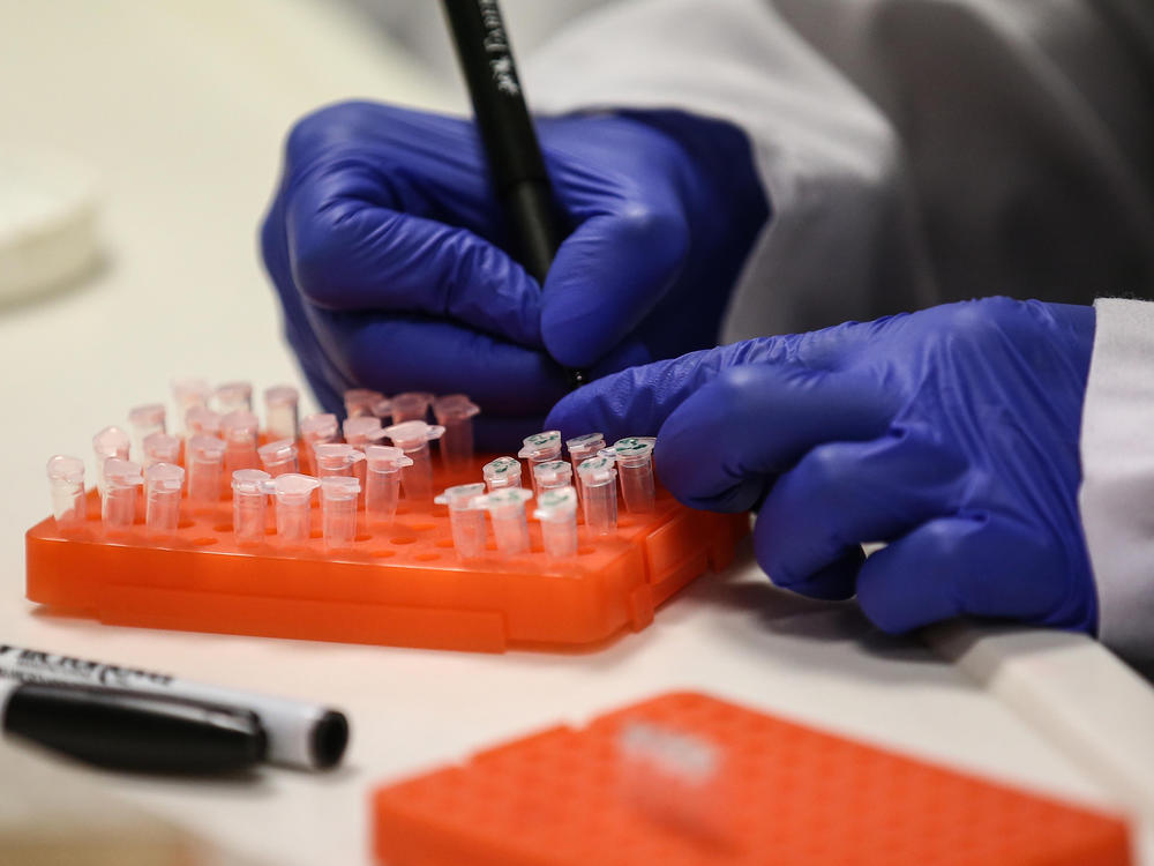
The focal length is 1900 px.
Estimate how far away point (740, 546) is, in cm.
50.0
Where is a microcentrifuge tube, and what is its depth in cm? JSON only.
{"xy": [465, 519], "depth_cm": 45.8}
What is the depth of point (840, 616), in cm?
45.9
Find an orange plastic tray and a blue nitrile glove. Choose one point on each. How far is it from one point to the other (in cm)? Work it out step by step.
Orange plastic tray: pixel (377, 579), depth ≈ 45.3 cm
Blue nitrile glove: pixel (884, 455), depth ≈ 43.1 cm
Difference across the image ≈ 12.1 cm
Depth difference = 45.3 - 43.1 = 2.2 cm
Distance = √(difference across the image² + depth difference²) = √(12.1² + 2.2²) = 12.3 cm
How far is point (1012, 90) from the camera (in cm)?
65.3
